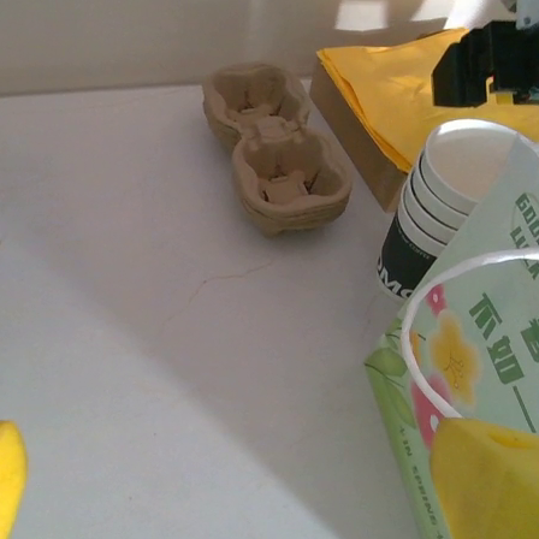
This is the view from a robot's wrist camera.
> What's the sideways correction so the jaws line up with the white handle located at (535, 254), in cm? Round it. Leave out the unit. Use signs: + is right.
11
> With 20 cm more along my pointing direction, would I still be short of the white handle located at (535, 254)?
No.
